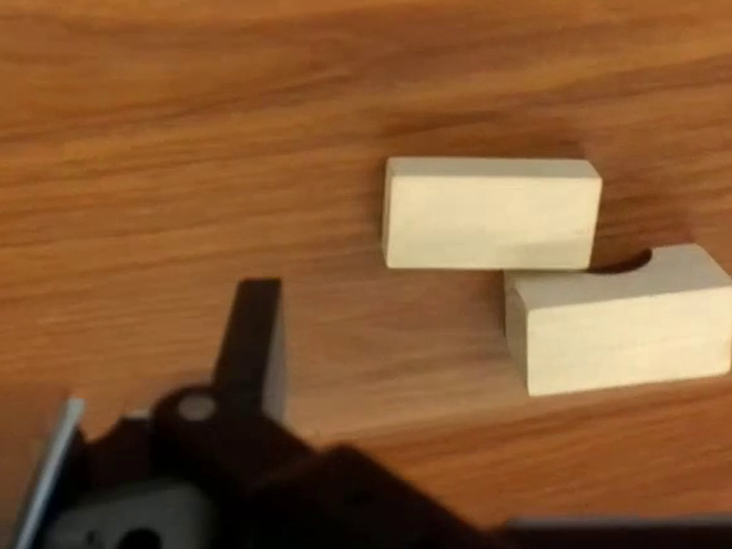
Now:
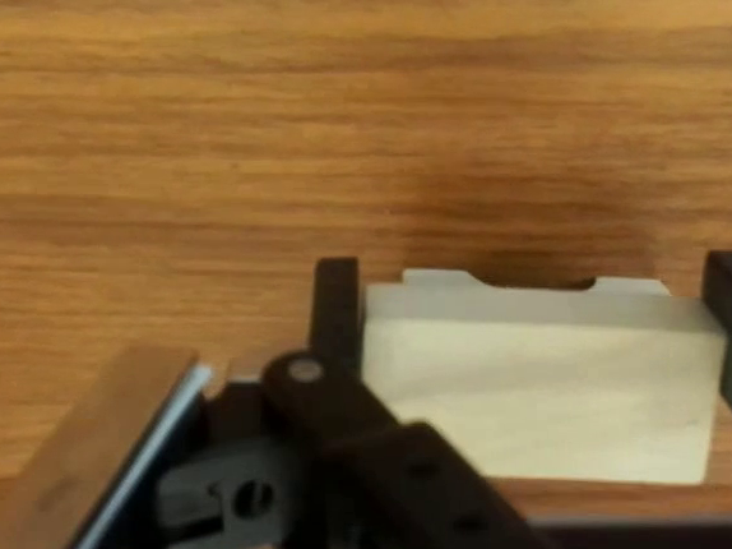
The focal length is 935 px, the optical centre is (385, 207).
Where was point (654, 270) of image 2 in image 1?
[692, 236]
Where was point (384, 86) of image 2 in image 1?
[479, 133]
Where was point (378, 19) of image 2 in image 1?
[470, 86]
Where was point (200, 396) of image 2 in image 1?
on the gripper
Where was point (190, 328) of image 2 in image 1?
[346, 330]
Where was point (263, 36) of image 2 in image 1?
[383, 110]
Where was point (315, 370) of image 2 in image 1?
on the gripper
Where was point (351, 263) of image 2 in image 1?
on the gripper
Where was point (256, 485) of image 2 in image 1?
on the gripper
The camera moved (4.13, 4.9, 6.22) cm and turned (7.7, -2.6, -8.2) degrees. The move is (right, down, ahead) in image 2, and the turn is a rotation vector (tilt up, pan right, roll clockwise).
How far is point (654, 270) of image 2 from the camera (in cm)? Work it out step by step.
In image 1: (692, 236)
Lens distortion: small
Corrected for the turn = (692, 236) rotated by (-7.7, 2.6, 8.2) degrees = (729, 413)
Parallax in y = 413 − 270 = 143 px
Pixels from centre = 413 − 207 = 206 px
Depth = (focal length × move down − pixels from centre × move ahead) / parallax = (935 × 4.9 − 206 × 6.22) / 143 = (4581.5 − 1281.32) / 143 = 3300.18 / 143 = 23.1 cm
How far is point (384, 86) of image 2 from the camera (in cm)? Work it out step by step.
In image 1: (479, 133)
Lens distortion: small
Corrected for the turn = (479, 133) rotated by (-7.7, 2.6, 8.2) degrees = (523, 276)
Parallax in y = 276 − 86 = 190 px
Pixels from centre = 276 − 207 = 69 px
Depth = (focal length × move down − pixels from centre × move ahead) / parallax = (935 × 4.9 − 69 × 6.22) / 190 = (4581.5 − 429.18) / 190 = 4152.32 / 190 = 21.9 cm
